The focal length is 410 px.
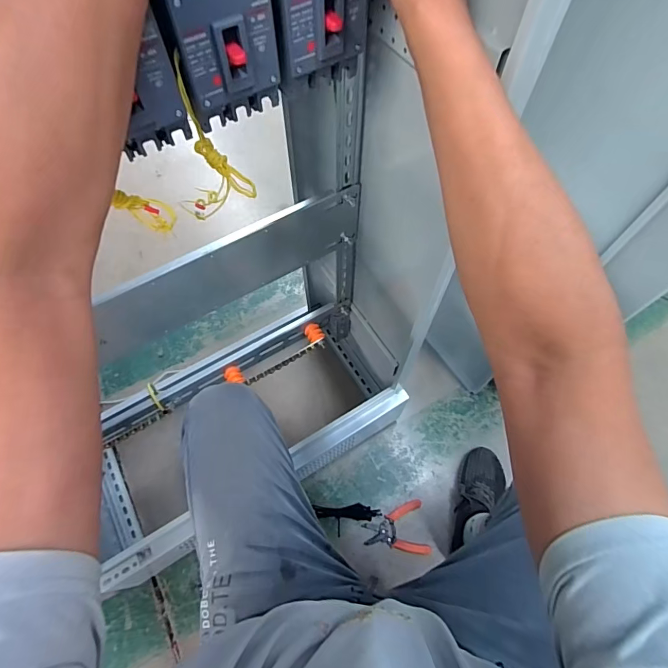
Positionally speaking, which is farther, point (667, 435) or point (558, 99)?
point (667, 435)

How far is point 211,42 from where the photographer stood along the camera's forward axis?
0.292m

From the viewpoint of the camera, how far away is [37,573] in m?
0.165

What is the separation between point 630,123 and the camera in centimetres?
53.5

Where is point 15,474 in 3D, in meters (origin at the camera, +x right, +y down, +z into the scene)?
(-0.132, 0.058, 0.168)

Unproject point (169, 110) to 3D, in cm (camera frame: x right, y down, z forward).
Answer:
(-12.7, -17.3, 31.4)

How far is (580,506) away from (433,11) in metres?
0.310

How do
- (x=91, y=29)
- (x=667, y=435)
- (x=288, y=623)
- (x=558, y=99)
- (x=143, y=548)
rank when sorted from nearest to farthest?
(x=91, y=29)
(x=288, y=623)
(x=558, y=99)
(x=143, y=548)
(x=667, y=435)

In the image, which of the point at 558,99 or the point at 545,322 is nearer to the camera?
the point at 545,322

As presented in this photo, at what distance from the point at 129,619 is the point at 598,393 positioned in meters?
1.026

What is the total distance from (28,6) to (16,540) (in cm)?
22.6

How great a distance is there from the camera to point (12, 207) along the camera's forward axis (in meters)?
0.175

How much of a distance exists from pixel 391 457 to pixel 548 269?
83.3 cm

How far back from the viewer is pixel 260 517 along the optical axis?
580 millimetres

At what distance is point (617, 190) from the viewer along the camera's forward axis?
57.5cm

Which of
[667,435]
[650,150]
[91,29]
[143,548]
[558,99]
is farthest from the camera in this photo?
[667,435]

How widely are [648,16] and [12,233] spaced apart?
2.263 ft

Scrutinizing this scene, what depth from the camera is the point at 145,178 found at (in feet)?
4.699

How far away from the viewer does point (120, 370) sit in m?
1.124

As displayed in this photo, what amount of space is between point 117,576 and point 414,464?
662 millimetres

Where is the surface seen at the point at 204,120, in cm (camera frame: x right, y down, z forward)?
(-11.1, -18.3, 34.9)

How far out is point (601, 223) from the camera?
2.002 feet

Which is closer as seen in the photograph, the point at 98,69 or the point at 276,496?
the point at 98,69
